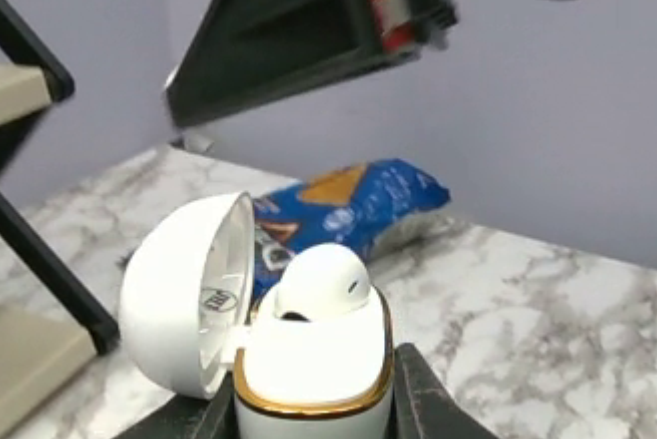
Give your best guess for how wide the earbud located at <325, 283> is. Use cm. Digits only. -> 1.6
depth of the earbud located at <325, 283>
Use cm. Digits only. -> 13.3
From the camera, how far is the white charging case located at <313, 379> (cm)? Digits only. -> 11.0
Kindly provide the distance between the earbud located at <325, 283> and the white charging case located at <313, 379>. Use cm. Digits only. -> 2.6
